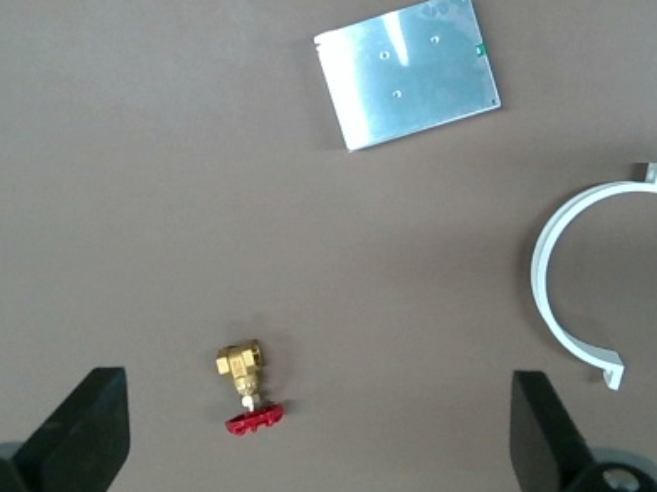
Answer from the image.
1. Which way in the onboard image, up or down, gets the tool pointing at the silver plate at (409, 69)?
Up.
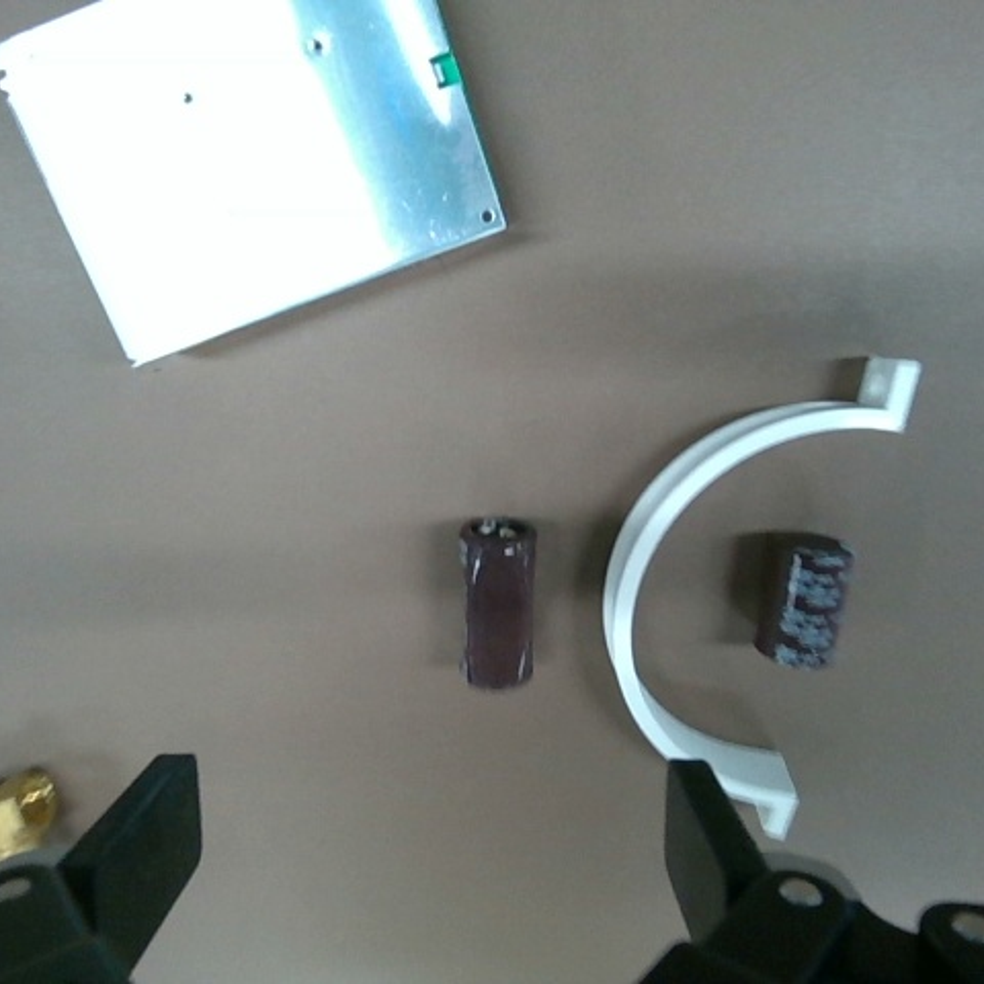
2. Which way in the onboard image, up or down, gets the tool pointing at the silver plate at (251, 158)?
Up.
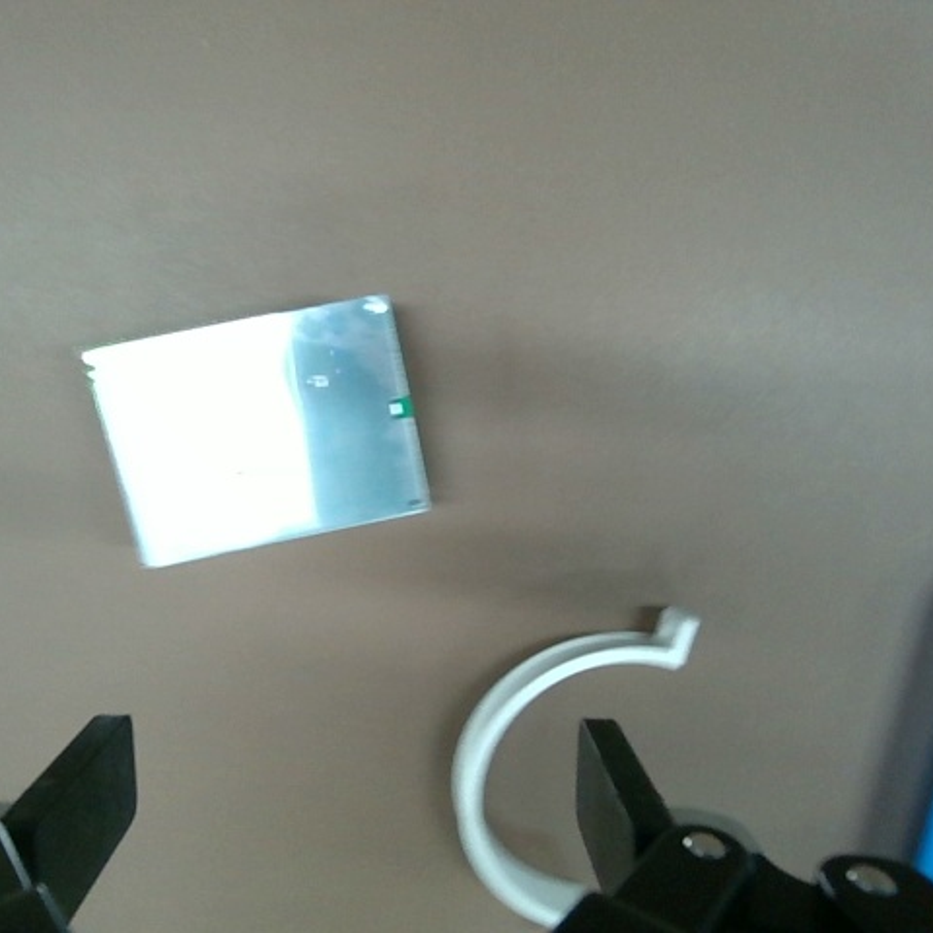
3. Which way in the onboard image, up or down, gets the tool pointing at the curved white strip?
Down.
